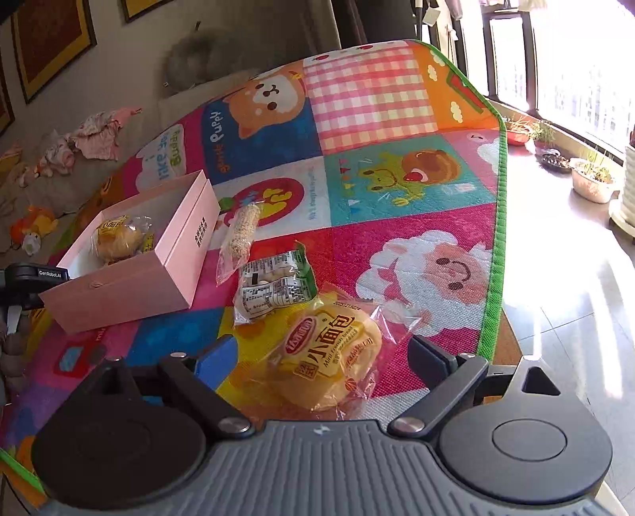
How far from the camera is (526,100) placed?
1889mm

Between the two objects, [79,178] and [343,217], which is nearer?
[343,217]

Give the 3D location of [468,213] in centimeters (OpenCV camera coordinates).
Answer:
(15.7, -5.9, 28.8)

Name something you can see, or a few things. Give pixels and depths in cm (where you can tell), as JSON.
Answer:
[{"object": "wrapped bread bun", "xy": [329, 353]}, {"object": "pink box", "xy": [131, 286], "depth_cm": 23.9}, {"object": "play mat", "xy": [397, 178], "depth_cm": 37.2}]

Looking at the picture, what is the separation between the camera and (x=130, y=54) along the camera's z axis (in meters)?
0.906

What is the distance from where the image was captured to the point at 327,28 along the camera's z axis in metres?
0.627

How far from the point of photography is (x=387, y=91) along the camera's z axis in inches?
16.61

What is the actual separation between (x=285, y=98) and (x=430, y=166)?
26.1cm

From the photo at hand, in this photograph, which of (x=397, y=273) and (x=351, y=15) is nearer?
(x=397, y=273)

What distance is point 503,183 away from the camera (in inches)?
12.41

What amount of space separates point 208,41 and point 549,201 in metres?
1.788

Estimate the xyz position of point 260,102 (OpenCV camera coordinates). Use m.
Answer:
(-0.104, -0.284, 0.444)

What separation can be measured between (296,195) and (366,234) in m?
0.143

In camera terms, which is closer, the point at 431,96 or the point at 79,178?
the point at 431,96

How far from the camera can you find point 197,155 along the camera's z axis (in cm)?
46.6

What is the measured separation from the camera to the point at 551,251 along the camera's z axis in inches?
37.05

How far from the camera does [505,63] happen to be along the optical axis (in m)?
1.928

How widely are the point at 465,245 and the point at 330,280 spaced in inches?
5.04
